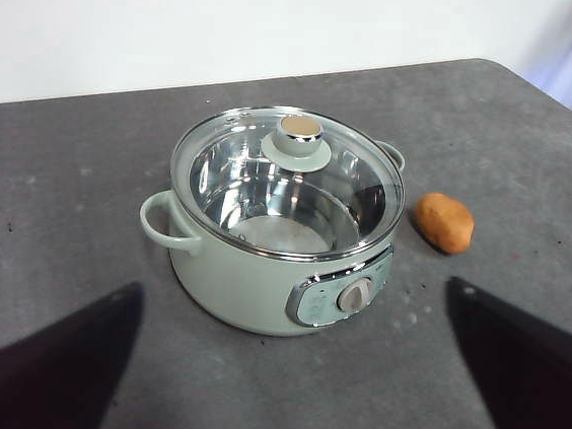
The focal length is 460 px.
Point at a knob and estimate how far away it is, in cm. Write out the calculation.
Pixel: (354, 297)
Edges: (343, 310), (371, 281)
Apparent size = sqrt((371 - 343)^2 + (310 - 281)^2) = 40 px
Actual size: about 3.8 cm
Depth = focal length * actual size / apparent size = 460 * 3.8 / 40 = 43.7 cm
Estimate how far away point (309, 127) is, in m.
0.44
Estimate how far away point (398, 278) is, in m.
0.57
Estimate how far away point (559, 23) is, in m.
1.19
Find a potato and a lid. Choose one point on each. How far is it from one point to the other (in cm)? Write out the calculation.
Potato: pixel (444, 220), depth: about 59.5 cm
Lid: pixel (286, 183), depth: about 57.6 cm
Offset across the image: about 20.9 cm
Depth offset = 59.5 - 57.6 = 1.9 cm
Total distance = sqrt(offset across the image^2 + depth offset^2) = sqrt(20.9^2 + 1.9^2) = 21.0 cm
